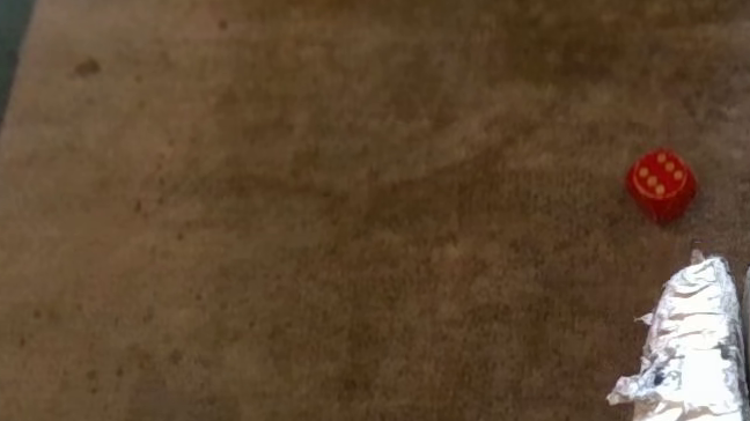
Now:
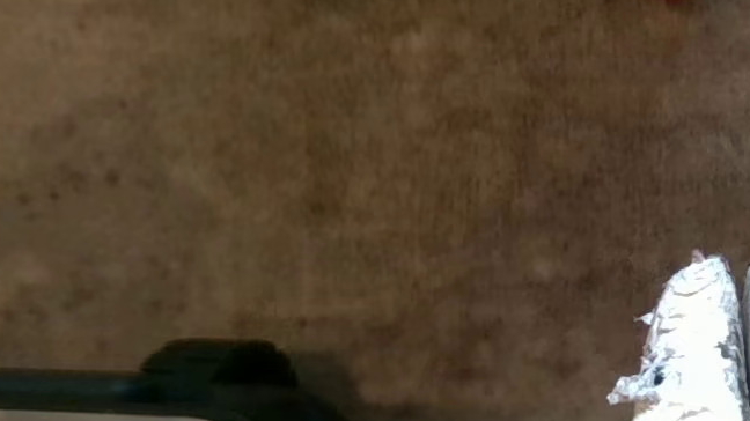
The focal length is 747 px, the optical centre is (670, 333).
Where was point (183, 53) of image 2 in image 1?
[258, 258]
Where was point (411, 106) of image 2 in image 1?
[443, 302]
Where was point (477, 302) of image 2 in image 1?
out of view
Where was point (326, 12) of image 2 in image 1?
[382, 229]
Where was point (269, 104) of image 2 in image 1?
[322, 299]
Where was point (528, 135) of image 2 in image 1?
[539, 326]
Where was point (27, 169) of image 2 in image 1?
[102, 349]
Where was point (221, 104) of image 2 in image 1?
[282, 298]
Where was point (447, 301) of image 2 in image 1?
out of view
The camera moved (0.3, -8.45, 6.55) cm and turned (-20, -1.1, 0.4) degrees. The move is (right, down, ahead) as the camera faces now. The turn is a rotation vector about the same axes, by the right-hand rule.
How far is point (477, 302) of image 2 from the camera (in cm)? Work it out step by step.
Match in image 1: out of view, so can't triangulate
Estimated depth ≈ 58.6 cm
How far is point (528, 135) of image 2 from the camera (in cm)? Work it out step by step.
Match in image 1: (539, 326)
Lens distortion: small
Without the rotation = (539, 326) rotated by (20, 1.1, -0.4) degrees = (545, 55)
Disparity in y = 55 − 135 = -80 px
Pixels from centre = 55 − 333 = -278 px
Depth = (focal length × move down − pixels from centre × move ahead) ÷ disparity = (747 × (-8.45) − (-278) × 6.55) ÷ (-80) = (-6312.15 − (-1820.9)) ÷ (-80) = -4491.25 ÷ (-80) = 56.1 cm
